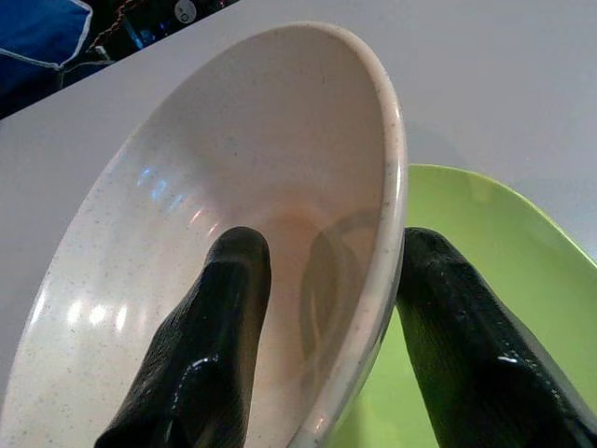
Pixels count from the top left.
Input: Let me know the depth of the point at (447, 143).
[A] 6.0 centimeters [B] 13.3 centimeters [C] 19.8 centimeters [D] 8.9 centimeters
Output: [C]
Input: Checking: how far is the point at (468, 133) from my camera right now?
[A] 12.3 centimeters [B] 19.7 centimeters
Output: [B]
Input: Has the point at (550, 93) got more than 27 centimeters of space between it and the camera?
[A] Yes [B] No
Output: [B]
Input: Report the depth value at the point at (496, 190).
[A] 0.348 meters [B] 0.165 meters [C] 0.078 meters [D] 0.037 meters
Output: [B]
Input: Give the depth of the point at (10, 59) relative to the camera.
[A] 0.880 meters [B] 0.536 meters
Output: [B]
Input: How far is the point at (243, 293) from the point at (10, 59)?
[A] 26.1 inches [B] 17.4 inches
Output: [A]
